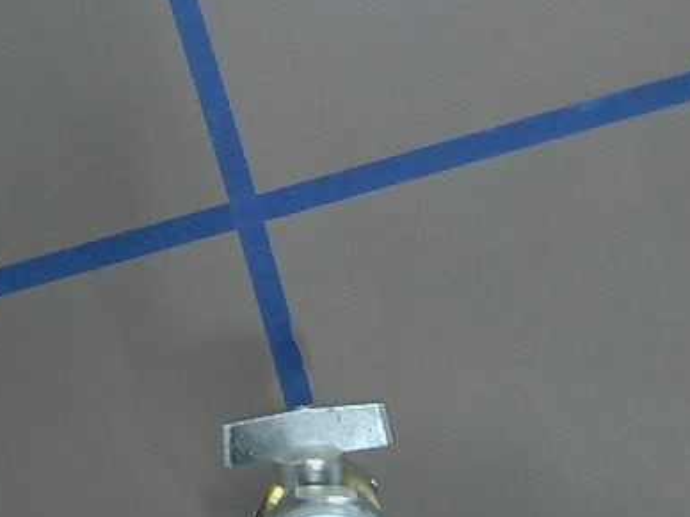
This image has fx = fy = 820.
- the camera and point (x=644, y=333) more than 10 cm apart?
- yes
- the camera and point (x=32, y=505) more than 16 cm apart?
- yes
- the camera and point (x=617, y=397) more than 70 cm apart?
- no
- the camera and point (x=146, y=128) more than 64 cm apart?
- no
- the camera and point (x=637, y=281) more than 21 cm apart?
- yes
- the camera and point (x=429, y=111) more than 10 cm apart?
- yes
